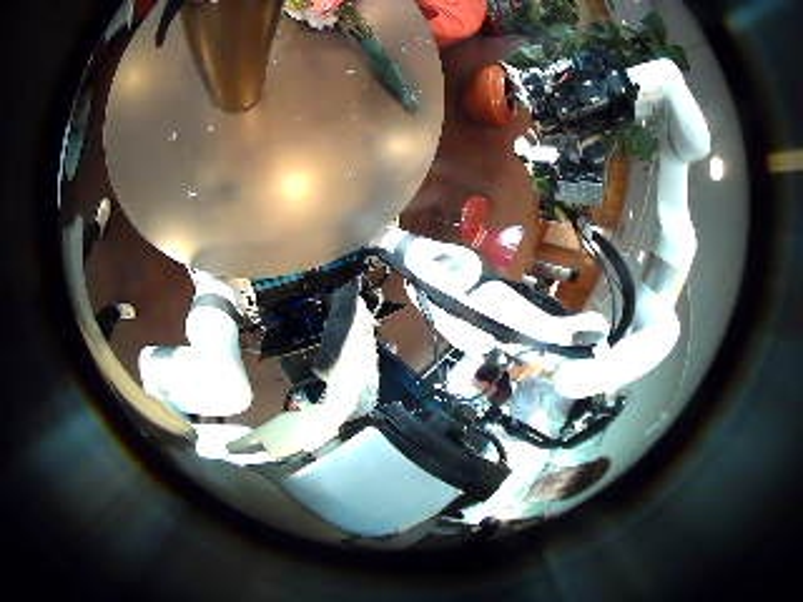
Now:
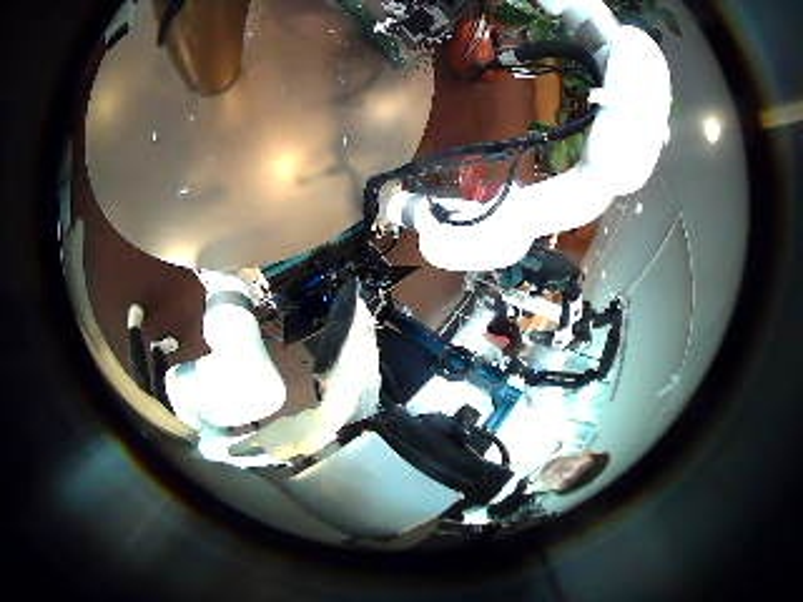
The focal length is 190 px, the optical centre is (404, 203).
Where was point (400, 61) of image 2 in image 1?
[412, 106]
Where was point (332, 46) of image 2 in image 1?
[350, 85]
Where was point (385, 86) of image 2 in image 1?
[395, 127]
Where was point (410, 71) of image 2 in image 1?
[421, 116]
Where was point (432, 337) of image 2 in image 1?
[414, 378]
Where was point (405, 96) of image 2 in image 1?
[413, 139]
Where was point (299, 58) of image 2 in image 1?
[319, 91]
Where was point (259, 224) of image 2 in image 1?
[257, 237]
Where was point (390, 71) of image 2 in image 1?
[402, 114]
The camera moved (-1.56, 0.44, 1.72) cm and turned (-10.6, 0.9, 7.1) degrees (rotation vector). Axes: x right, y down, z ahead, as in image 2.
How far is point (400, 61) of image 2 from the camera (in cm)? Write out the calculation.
In image 1: (412, 106)
Lens distortion: too large to triangulate
Depth ≈ 40.5 cm
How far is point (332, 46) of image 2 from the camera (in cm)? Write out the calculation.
In image 1: (350, 85)
Lens distortion: too large to triangulate
Depth ≈ 30.0 cm
